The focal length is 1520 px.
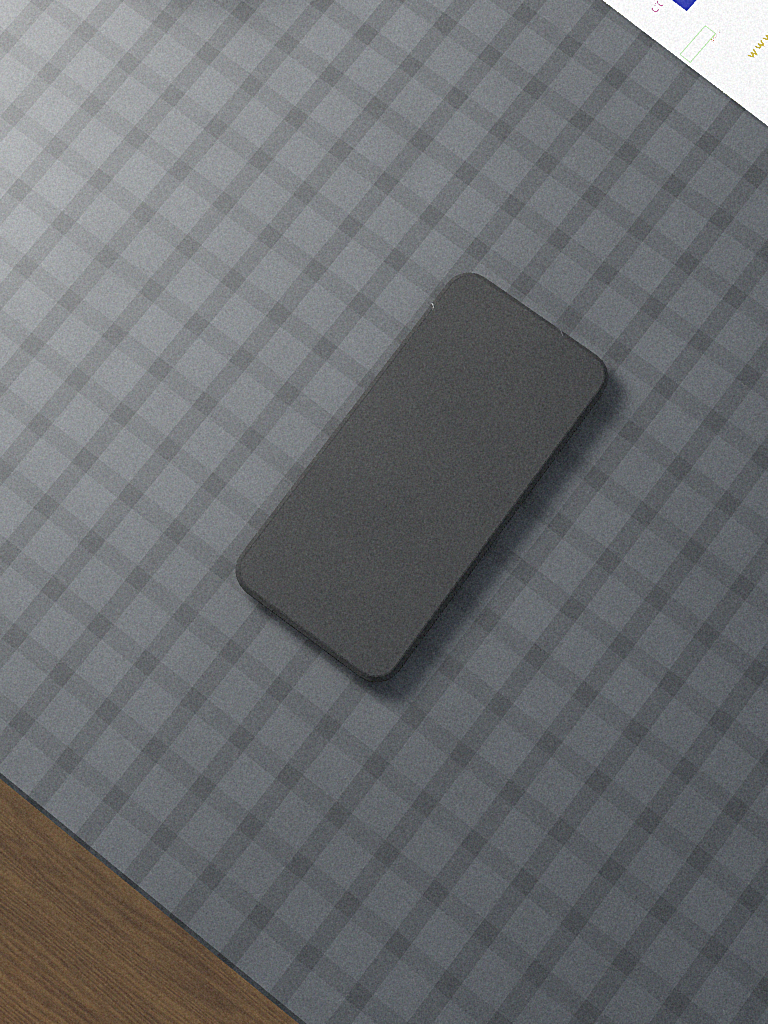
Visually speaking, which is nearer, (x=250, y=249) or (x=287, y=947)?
(x=287, y=947)

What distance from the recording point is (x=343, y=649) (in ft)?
1.761

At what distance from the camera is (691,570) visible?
0.548 metres

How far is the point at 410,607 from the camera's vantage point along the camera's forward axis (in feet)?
1.769

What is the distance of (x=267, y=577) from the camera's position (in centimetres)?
54.2

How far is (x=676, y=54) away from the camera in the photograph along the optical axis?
0.584 m

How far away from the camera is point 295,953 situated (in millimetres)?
526

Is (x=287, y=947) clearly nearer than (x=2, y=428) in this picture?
Yes

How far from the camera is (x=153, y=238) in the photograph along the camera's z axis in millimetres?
574

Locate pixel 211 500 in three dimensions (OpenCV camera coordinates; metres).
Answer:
(-0.063, -0.004, 0.556)

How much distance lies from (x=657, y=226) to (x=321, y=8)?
0.510 ft

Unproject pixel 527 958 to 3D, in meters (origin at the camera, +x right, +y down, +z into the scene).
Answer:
(0.049, 0.154, 0.525)

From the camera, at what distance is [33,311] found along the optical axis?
22.43 inches

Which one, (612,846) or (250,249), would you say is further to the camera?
(250,249)

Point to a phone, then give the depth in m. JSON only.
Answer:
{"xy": [421, 476], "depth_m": 0.548}

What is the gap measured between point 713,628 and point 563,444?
8.5 cm

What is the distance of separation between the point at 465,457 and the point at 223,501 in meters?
0.090

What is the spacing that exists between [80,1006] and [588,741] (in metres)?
0.815
